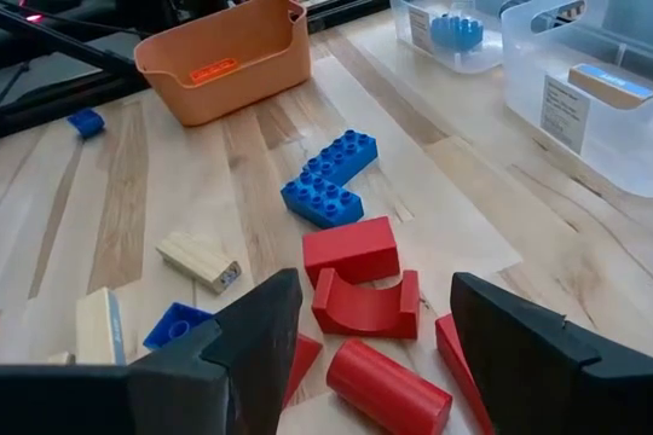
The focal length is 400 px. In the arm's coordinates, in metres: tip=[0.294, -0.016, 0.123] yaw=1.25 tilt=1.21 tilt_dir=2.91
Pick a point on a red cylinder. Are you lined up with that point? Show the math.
Red cylinder: at (388, 388)
Spot straight below the gripper: below the image
Error right in the image: about -0.012 m
Error up in the image: about 0.019 m
Image right, in the arm's axes = (cos(yaw), sin(yaw)) = (cos(1.25), sin(1.25)) = (0.315, 0.949)
Image up, in the arm's axes = (-sin(yaw), cos(yaw)) = (-0.949, 0.315)
Move = error right * image right + error up * image up = -0.012 * (0.315, 0.949) + 0.019 * (-0.949, 0.315) = (-0.022, -0.005) m
New position = tip + move = (0.294, -0.016) + (-0.022, -0.005) = (0.272, -0.021) m
Distance to move = sqrt((-0.022)^2 + (-0.005)^2) = 0.023 m
Lined up (within 0.02 m)? 0.023 >= 0.02, so no
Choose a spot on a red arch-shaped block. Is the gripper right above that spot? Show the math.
Red arch-shaped block: at (368, 305)
Spot straight below the gripper: below the image
Error right in the image: about -0.021 m
Error up in the image: about 0.080 m
Image right, in the arm's axes = (cos(yaw), sin(yaw)) = (cos(1.25), sin(1.25)) = (0.315, 0.949)
Image up, in the arm's axes = (-sin(yaw), cos(yaw)) = (-0.949, 0.315)
Move = error right * image right + error up * image up = -0.021 * (0.315, 0.949) + 0.080 * (-0.949, 0.315) = (-0.083, 0.005) m
New position = tip + move = (0.294, -0.016) + (-0.083, 0.005) = (0.211, -0.011) m
Distance to move = sqrt((-0.083)^2 + 0.005^2) = 0.083 m
Lined up (within 0.02 m)? 0.083 >= 0.02, so no
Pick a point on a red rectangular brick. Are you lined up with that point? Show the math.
Red rectangular brick: at (351, 249)
Spot straight below the gripper: below the image
Error right in the image: about -0.027 m
Error up in the image: about 0.108 m
Image right, in the arm's axes = (cos(yaw), sin(yaw)) = (cos(1.25), sin(1.25)) = (0.315, 0.949)
Image up, in the arm's axes = (-sin(yaw), cos(yaw)) = (-0.949, 0.315)
Move = error right * image right + error up * image up = -0.027 * (0.315, 0.949) + 0.108 * (-0.949, 0.315) = (-0.111, 0.008) m
New position = tip + move = (0.294, -0.016) + (-0.111, 0.008) = (0.183, -0.008) m
Distance to move = sqrt((-0.111)^2 + 0.008^2) = 0.111 m
Lined up (within 0.02 m)? 0.111 >= 0.02, so no
